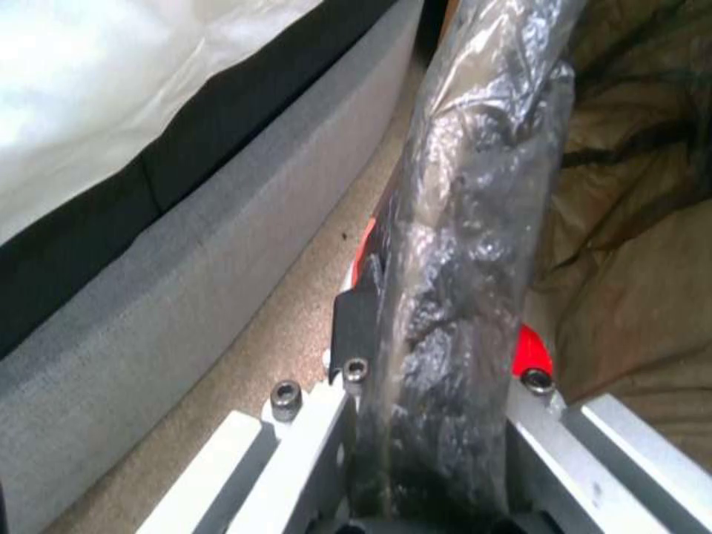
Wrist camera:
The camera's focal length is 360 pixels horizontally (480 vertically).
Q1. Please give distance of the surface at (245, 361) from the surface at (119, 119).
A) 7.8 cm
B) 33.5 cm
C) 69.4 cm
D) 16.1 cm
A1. B) 33.5 cm

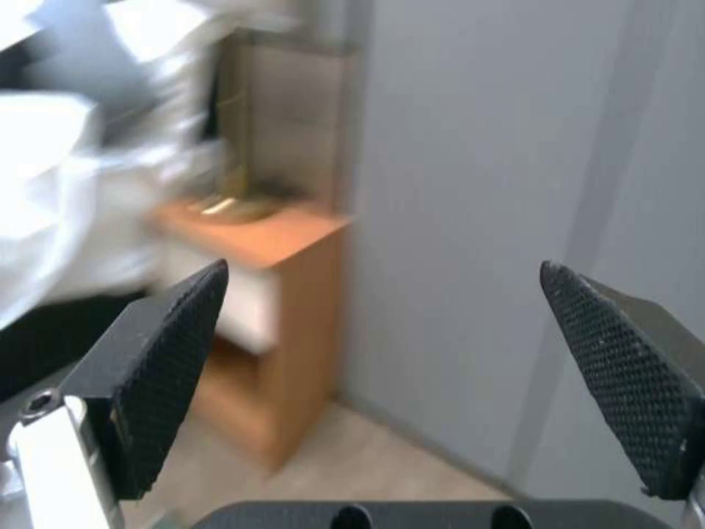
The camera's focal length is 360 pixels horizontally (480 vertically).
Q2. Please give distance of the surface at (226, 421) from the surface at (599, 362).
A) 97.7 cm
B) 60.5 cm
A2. A) 97.7 cm

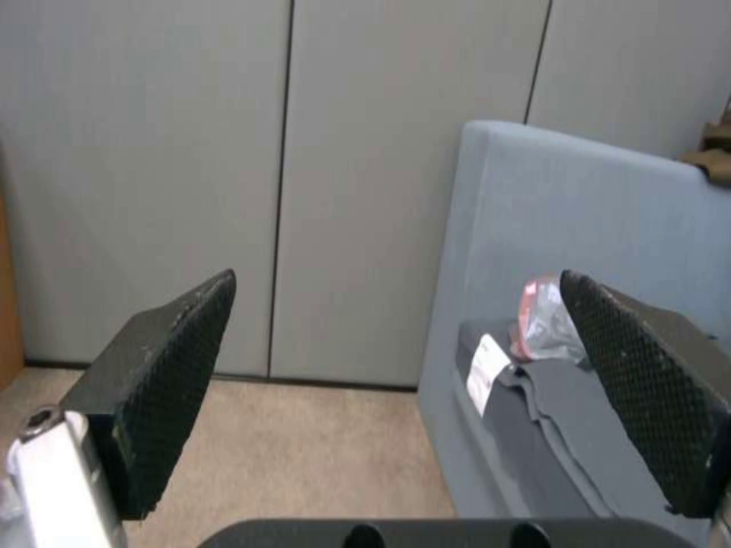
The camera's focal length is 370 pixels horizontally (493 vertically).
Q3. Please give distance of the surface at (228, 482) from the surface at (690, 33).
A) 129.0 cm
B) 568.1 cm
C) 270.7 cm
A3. A) 129.0 cm

